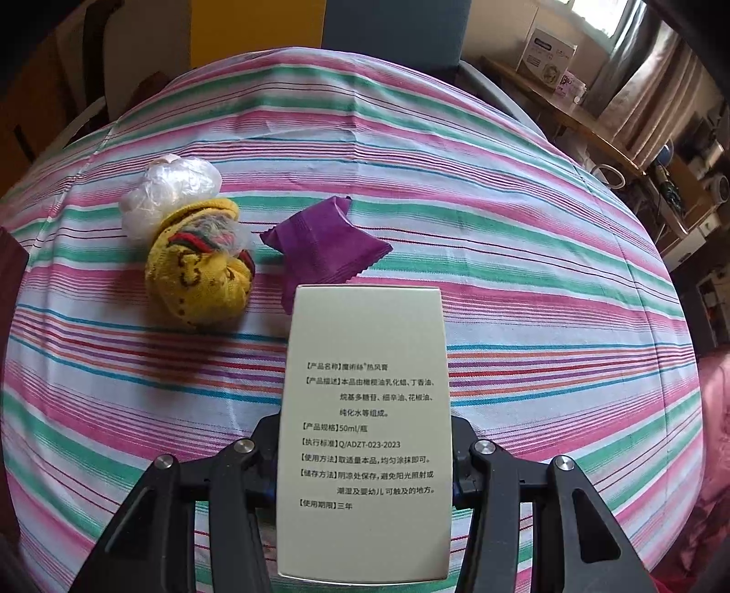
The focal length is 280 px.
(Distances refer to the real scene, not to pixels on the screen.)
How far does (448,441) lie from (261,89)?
31.9cm

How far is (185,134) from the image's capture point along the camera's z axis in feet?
0.64

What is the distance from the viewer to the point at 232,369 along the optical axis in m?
0.12

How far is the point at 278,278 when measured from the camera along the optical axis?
0.486ft

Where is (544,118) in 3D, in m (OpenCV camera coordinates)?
(0.464, -0.511, 0.463)

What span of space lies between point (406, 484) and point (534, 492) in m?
0.04

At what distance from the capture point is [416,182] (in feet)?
0.65

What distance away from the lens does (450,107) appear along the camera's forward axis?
9.62 inches

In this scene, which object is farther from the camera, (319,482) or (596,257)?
(596,257)

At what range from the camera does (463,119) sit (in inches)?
9.80

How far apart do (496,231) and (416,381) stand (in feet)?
0.53

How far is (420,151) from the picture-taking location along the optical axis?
0.709ft

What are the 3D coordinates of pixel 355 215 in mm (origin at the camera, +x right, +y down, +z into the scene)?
(-5, -67, 174)

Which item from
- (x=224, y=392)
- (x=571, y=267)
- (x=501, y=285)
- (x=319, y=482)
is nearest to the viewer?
(x=319, y=482)

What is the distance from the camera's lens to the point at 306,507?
0.06 metres

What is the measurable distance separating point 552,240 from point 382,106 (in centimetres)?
21.1

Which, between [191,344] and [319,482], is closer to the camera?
[319,482]

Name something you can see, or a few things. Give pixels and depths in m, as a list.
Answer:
- pale box (365, 434): 0.072 m
- striped bed (525, 319): 0.160 m
